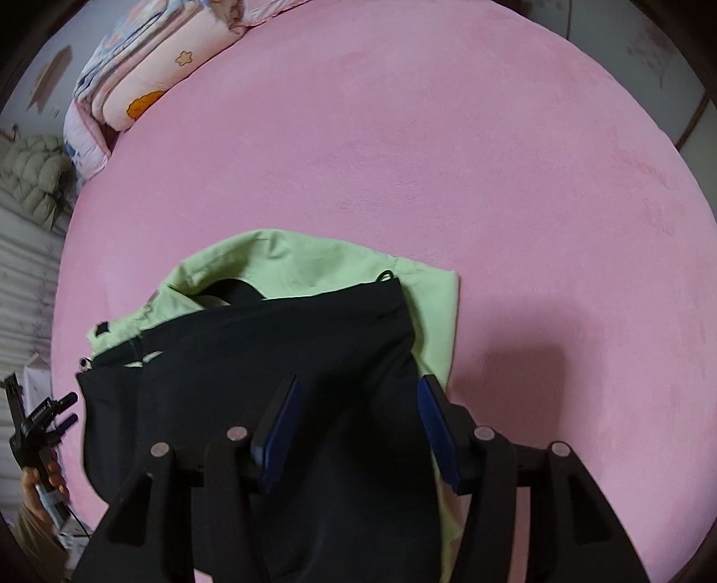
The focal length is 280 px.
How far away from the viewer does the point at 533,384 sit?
0.165m

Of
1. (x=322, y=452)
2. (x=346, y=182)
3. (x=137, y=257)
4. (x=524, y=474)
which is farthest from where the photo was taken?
(x=137, y=257)

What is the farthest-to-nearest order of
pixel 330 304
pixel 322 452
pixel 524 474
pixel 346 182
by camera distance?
pixel 346 182, pixel 330 304, pixel 322 452, pixel 524 474

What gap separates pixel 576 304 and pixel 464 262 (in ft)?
0.331

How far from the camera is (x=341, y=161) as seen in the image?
9.66 inches

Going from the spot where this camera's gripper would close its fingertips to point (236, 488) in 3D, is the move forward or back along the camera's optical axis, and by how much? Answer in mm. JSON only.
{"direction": "back", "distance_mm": 76}

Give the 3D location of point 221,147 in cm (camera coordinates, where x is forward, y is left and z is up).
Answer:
(31.3, 20.4, 23.4)

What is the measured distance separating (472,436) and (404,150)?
0.806ft

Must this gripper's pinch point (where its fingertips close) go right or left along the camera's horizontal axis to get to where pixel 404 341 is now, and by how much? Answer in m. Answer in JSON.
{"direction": "right", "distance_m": 0.028}

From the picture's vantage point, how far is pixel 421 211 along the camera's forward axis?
0.693 ft

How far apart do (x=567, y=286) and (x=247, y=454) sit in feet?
0.758

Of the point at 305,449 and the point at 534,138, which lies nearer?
the point at 305,449

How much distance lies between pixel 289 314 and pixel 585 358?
0.743 ft

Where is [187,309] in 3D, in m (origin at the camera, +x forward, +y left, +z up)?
(0.206, 0.152, -0.002)

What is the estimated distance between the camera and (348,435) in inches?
6.07

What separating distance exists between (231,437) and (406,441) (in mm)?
111

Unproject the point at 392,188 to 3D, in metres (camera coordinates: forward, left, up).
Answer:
(0.224, -0.029, 0.104)

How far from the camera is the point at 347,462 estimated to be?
0.480 feet

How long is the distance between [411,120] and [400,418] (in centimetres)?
27.8

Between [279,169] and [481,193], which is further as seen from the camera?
[279,169]

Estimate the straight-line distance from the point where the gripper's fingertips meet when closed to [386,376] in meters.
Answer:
0.043

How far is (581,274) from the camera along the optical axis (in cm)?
16.7

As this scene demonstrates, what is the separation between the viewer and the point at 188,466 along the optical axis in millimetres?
63

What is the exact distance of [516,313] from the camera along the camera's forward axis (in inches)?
7.08

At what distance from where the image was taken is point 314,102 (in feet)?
0.925

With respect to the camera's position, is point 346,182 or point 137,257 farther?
point 137,257

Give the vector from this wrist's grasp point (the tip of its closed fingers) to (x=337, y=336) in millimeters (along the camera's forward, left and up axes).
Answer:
(46, 16, 17)
